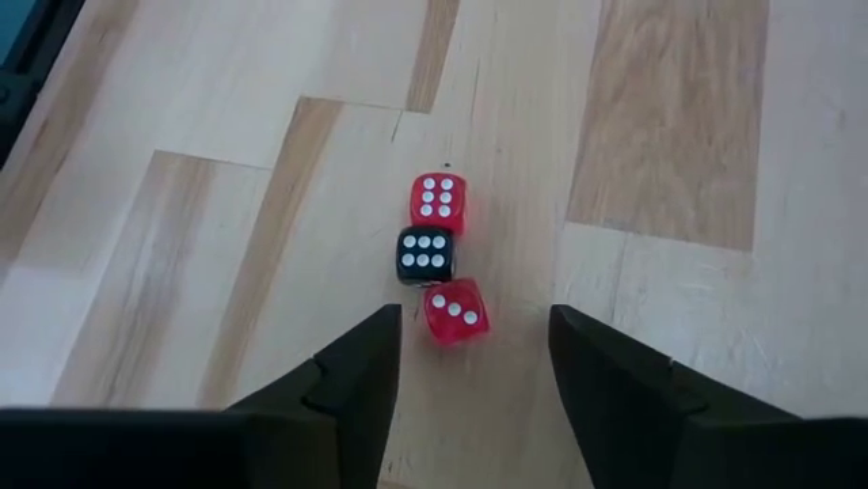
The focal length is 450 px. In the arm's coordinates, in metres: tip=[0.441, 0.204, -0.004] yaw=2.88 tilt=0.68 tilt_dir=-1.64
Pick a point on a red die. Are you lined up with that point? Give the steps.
Red die: at (456, 317)
Spot straight below the gripper: (481, 323)
Gap right in the picture: about -0.005 m
Gap up in the picture: about 0.001 m
Picture right, in the arm's axes = (cos(yaw), sin(yaw)) = (cos(2.88), sin(2.88)) = (-0.966, 0.259)
Picture up, in the arm's axes = (-sin(yaw), cos(yaw)) = (-0.259, -0.966)
Move = gap right * picture right + gap up * picture up = -0.005 * (-0.966, 0.259) + 0.001 * (-0.259, -0.966) = (0.005, -0.002) m
Target = tip + move = (0.441, 0.204) + (0.005, -0.002) = (0.446, 0.202) m
Length of the move = sqrt(0.005^2 + (-0.002)^2) = 0.005 m
Lined up (within 0.02 m)? 0.005 < 0.02, so yes
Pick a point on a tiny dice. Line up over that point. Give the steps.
Tiny dice: at (426, 243)
Spot straight below the gripper: (481, 323)
Gap right in the picture: about -0.012 m
Gap up in the picture: about 0.018 m
Picture right, in the arm's axes = (cos(yaw), sin(yaw)) = (cos(2.88), sin(2.88)) = (-0.966, 0.259)
Picture up, in the arm's axes = (-sin(yaw), cos(yaw)) = (-0.259, -0.966)
Move = gap right * picture right + gap up * picture up = -0.012 * (-0.966, 0.259) + 0.018 * (-0.259, -0.966) = (0.007, -0.020) m
Target = tip + move = (0.441, 0.204) + (0.007, -0.020) = (0.448, 0.184) m
Length of the move = sqrt(0.007^2 + (-0.020)^2) = 0.021 m
Lined up already (within 0.02 m)? 0.021 >= 0.02, so no
